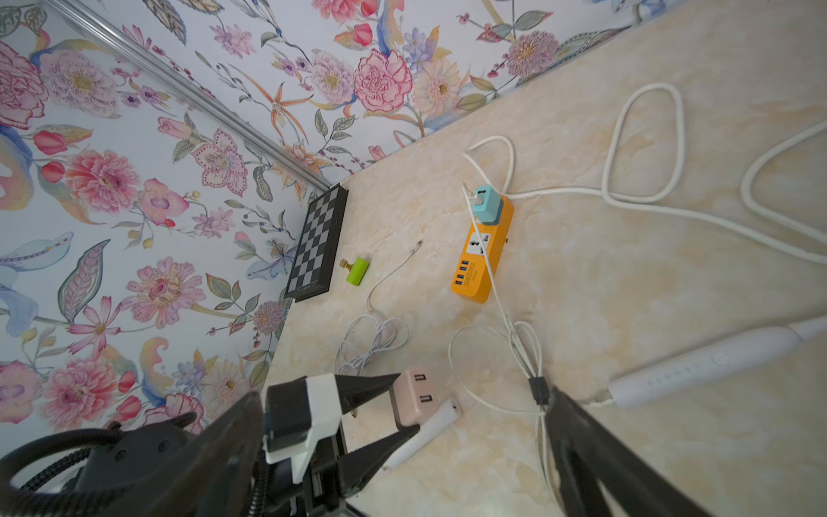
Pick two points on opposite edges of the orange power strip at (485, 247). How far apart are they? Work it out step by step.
True size ≈ 5.6 cm
Edge pixels: (465, 241), (501, 253)
Apparent size = √((501 - 465)² + (253 - 241)²) = 38 px
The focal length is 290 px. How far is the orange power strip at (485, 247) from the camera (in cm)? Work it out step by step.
Distance = focal length · true size / apparent size = 290 · 5.6 / 38 = 42.7 cm
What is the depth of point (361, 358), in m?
0.55
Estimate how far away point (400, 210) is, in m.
0.67
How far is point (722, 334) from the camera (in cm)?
26.4
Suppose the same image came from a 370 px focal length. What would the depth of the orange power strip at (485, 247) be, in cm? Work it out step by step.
Distance = focal length · true size / apparent size = 370 · 5.6 / 38 = 54.5 cm
